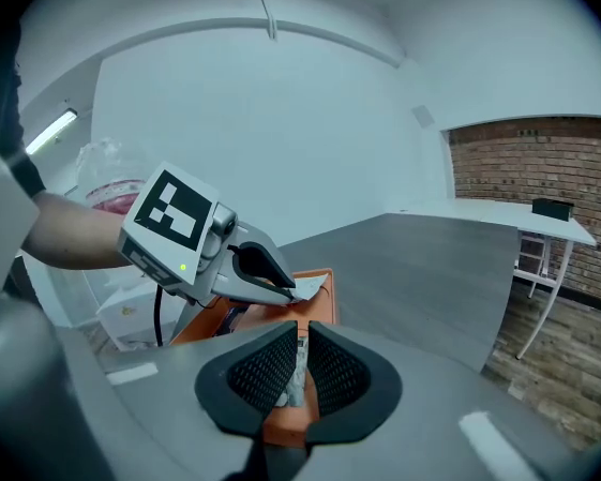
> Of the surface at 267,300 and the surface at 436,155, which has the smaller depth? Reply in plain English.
Depth-wise, of the surface at 267,300 and the surface at 436,155, the nearer is the surface at 267,300.
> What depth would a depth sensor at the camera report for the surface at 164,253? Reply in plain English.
The surface at 164,253 lies at roughly 0.09 m from the camera.
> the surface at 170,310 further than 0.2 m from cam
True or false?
True.
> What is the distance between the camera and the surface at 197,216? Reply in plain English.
The distance between the lens and the surface at 197,216 is 0.12 m.
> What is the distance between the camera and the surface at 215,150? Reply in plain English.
The camera's distance to the surface at 215,150 comes out to 0.60 m.
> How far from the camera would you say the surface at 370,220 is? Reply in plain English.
In camera coordinates, the surface at 370,220 has a depth of 0.93 m.
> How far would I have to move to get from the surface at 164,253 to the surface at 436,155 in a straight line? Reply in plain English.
The straight-line distance between the surface at 164,253 and the surface at 436,155 is 1.79 m.
